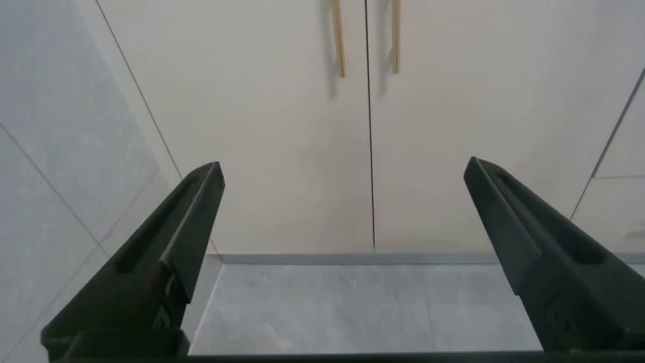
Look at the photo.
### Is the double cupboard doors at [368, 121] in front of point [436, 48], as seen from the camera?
No

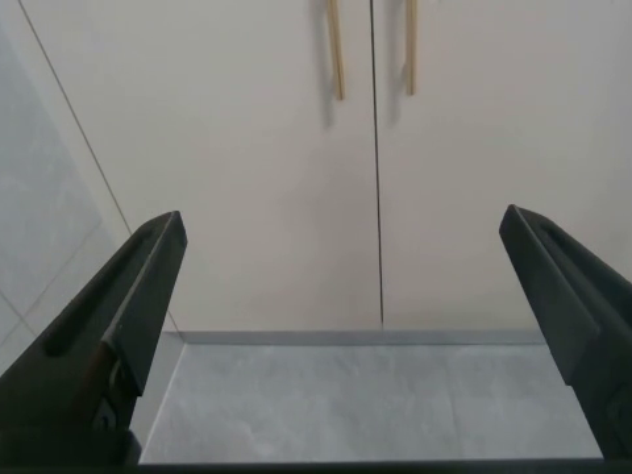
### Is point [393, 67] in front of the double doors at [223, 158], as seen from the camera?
Yes

